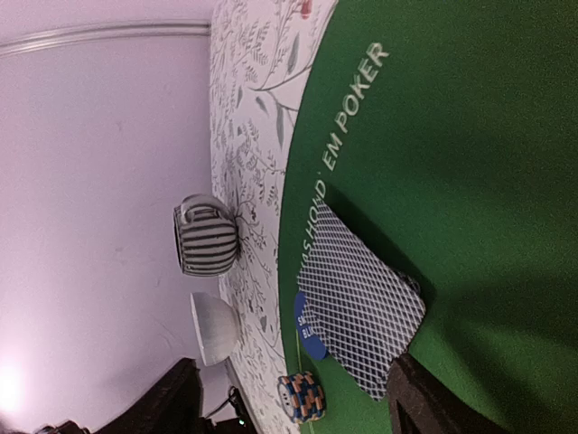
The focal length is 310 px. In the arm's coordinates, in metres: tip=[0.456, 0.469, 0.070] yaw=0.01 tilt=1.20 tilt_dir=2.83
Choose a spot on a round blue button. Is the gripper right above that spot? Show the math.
Round blue button: at (308, 334)
Spot straight below the gripper: (403, 337)
Gap right in the image ≈ -0.086 m
Gap up in the image ≈ -0.042 m
Image right, in the arm's axes = (cos(yaw), sin(yaw)) = (cos(0.01), sin(0.01)) = (1.000, 0.010)
Image up, in the arm's axes = (-sin(yaw), cos(yaw)) = (-0.010, 1.000)
Move = gap right × image right + gap up × image up = -0.086 × (1.000, 0.010) + (-0.042) × (-0.010, 1.000) = (-0.086, -0.043) m
New position = tip + move = (0.456, 0.469) + (-0.086, -0.043) = (0.370, 0.426) m
Distance to move = √((-0.086)² + (-0.043)²) = 0.096 m
Lined up (within 0.02 m)? 0.096 ≥ 0.02, so no
